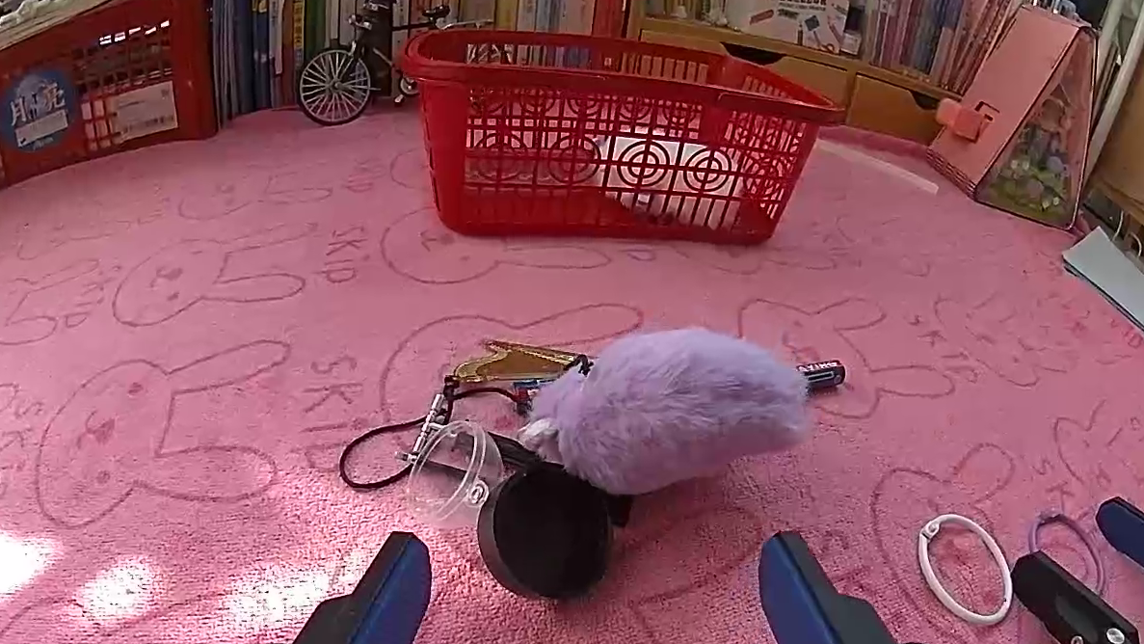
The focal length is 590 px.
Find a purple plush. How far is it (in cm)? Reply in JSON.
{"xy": [670, 406], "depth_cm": 11.3}
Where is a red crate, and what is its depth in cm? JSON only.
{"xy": [546, 132], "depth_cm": 23.7}
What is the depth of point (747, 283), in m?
0.272
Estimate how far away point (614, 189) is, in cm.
26.3
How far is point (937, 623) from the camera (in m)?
0.142
